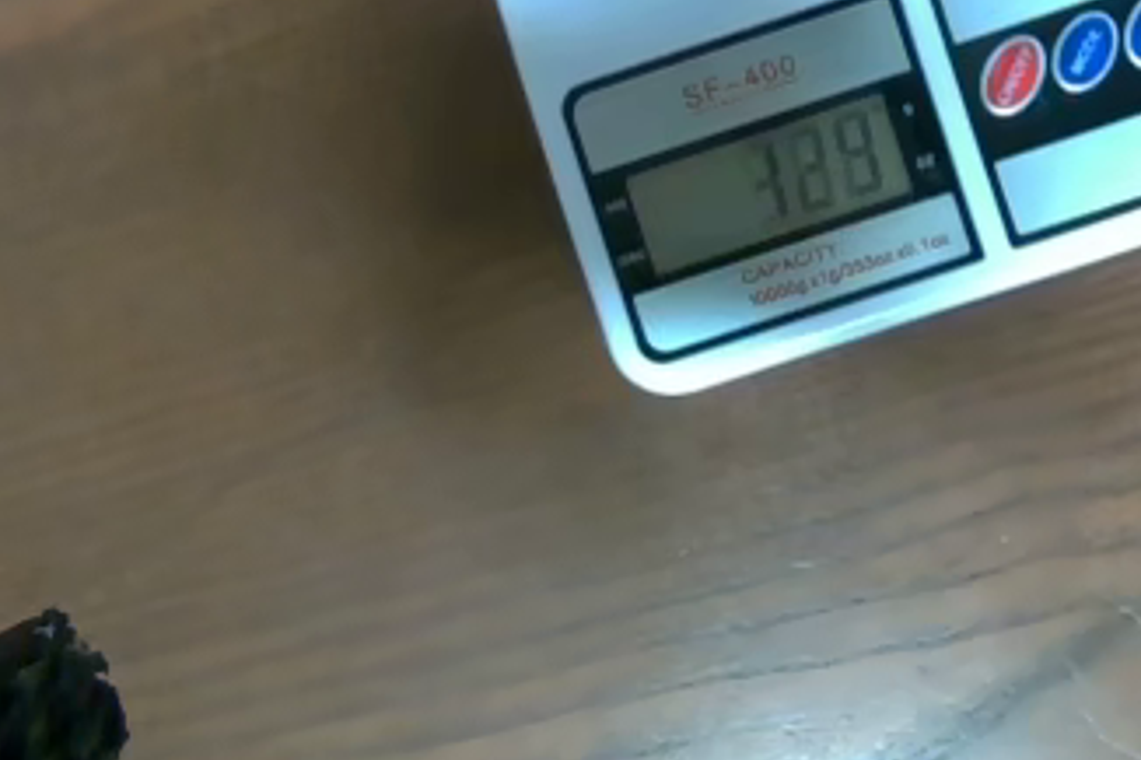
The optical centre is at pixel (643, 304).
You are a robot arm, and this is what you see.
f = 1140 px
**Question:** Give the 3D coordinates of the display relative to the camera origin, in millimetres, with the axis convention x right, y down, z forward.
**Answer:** (30, -25, 217)

